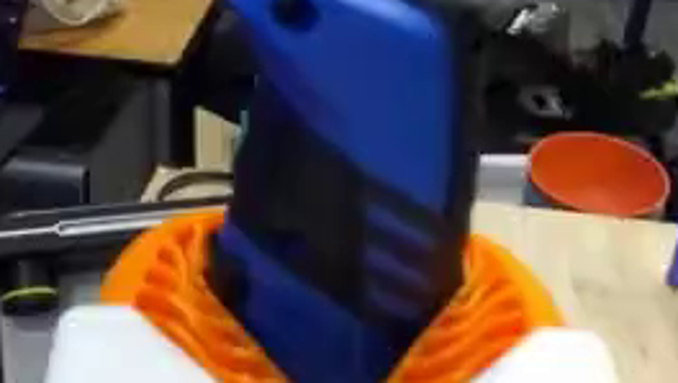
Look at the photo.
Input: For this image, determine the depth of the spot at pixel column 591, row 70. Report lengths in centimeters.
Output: Somewhere near 254.7 centimeters.
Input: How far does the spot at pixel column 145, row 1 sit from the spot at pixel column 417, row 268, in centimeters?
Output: That's roughly 146.9 centimeters.
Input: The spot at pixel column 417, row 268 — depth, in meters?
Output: 0.151 meters, roughly.
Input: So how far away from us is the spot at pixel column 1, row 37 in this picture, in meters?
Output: Around 0.962 meters.
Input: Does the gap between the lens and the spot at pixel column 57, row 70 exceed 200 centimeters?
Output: no
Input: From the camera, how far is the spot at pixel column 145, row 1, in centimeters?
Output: Estimated at 154.3 centimeters.
